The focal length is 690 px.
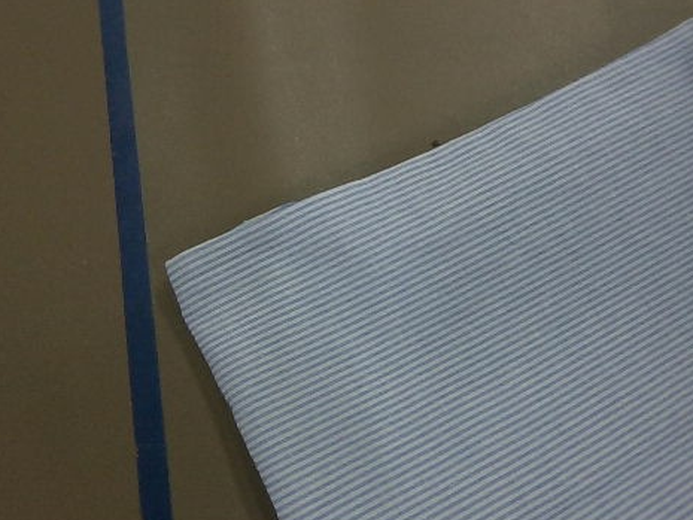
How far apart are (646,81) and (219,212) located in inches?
7.18

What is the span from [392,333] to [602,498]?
90 mm

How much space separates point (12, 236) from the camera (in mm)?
264

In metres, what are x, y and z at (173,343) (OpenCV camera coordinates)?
(-0.062, 0.030, 0.252)

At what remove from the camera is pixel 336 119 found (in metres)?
0.28

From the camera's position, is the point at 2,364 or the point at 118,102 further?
the point at 118,102

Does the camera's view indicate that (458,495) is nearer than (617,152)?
Yes

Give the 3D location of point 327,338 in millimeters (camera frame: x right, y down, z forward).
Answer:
(-7, 28, 249)

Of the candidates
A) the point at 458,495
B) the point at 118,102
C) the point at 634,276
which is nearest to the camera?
the point at 458,495

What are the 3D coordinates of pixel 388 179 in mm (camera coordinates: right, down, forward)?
(16, -31, 266)

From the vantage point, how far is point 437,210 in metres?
0.26

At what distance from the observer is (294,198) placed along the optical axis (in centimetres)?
26.8

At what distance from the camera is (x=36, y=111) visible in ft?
0.91

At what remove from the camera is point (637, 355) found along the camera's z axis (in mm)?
246

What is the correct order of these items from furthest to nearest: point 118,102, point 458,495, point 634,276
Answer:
point 118,102 > point 634,276 > point 458,495

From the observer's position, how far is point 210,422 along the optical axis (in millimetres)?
244

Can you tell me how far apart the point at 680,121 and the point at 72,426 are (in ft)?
0.85

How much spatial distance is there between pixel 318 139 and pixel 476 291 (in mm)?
87

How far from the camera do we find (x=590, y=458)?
23.5cm

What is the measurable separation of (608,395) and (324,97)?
158mm

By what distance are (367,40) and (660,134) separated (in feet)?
0.42

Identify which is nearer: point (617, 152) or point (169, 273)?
point (169, 273)

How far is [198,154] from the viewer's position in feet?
0.90
